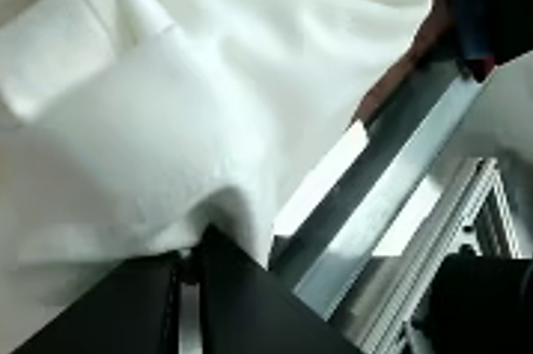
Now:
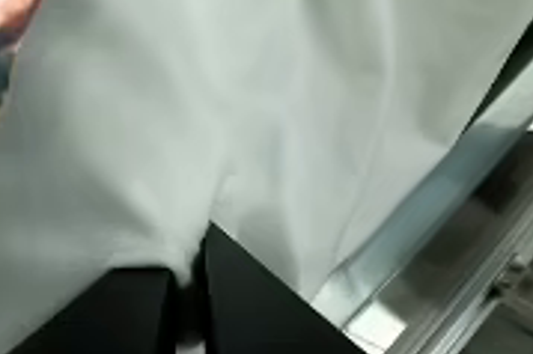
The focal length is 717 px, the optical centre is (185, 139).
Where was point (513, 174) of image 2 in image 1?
[348, 307]
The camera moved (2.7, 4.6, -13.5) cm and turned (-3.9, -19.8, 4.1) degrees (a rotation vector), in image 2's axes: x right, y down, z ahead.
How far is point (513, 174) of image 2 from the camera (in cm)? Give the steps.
Match in image 1: (348, 307)
Lens distortion: small
Corrected for the turn = (348, 307) rotated by (3.9, 19.8, -4.1) degrees = (651, 255)
Disparity in x = 651 - 513 = 138 px
Pixels from centre = 651 - 185 = 466 px
Depth = (focal length × move right - pixels from centre × move ahead) / disparity = (717 × 2.7 - 466 × (-13.5)) / 138 = (1935.9 - (-6291)) / 138 = 8226.9 / 138 = 59.6 cm
